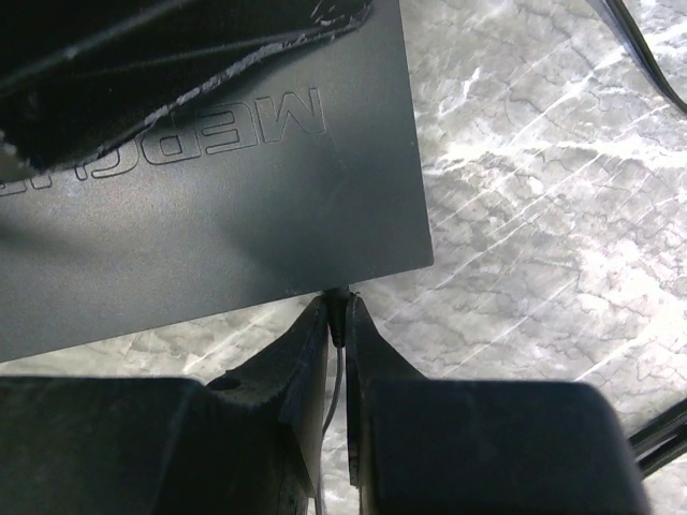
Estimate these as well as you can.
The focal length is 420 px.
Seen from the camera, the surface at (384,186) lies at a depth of 12 centimetres.
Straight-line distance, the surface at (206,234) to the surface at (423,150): 7 centimetres.
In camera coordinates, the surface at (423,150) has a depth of 14 centimetres.
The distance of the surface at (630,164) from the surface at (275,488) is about 16 centimetres.
